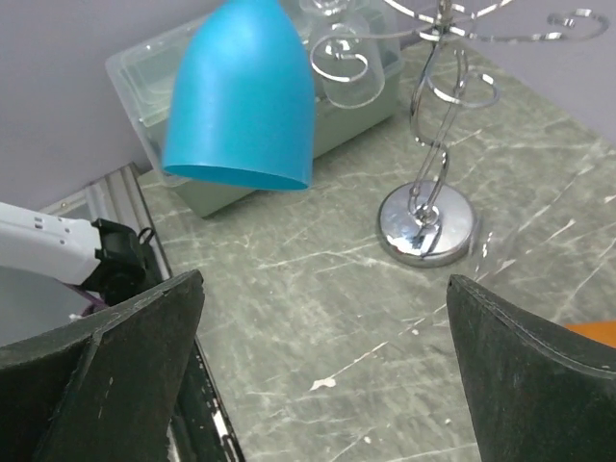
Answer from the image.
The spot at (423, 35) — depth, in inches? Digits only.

13.7

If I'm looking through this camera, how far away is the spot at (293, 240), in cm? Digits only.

65.0

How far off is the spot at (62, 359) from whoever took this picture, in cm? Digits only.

7.9

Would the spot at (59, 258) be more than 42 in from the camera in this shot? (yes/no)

No

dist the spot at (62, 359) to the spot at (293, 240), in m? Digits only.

0.572

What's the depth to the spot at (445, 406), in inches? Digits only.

18.9

